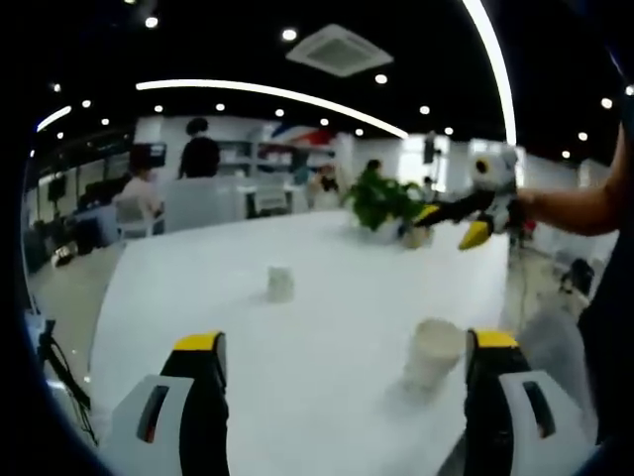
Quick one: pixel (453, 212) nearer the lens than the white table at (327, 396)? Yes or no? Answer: No.
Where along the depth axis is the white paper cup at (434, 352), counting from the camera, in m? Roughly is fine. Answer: The white paper cup at (434, 352) sits about 0.19 m away.
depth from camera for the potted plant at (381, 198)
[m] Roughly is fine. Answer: Maybe 0.78 m.
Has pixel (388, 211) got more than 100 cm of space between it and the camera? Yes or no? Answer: No.
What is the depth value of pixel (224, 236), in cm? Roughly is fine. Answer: Approximately 82 cm.
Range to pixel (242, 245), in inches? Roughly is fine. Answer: 29 in from the camera.
